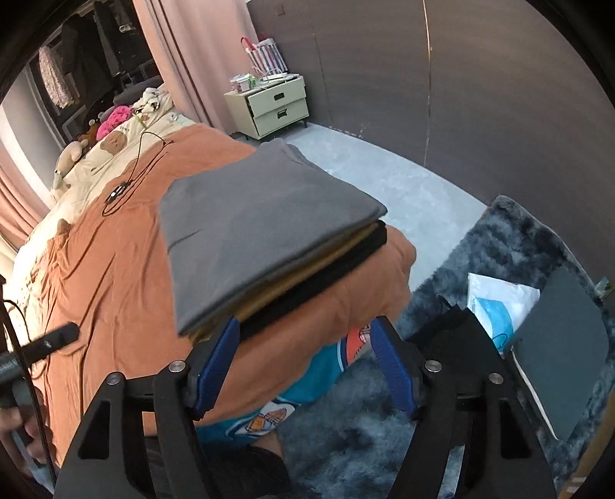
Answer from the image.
- Camera distance of the spot at (467, 305)?
- 0.71 m.
- Please tell me the depth of the spot at (273, 104) as seen from the camera.
- 1.51 m.
- Tell me how far into the scene the spot at (274, 308) sits, measured from the camera.
- 0.32 m.
- What's the distance to the spot at (438, 351) from the camera position?
- 0.58 m.
- Guess how far the spot at (331, 129) is from the lens.
- 1.78 m.
- What is the distance between the camera and the spot at (296, 91)?
- 1.53 m.
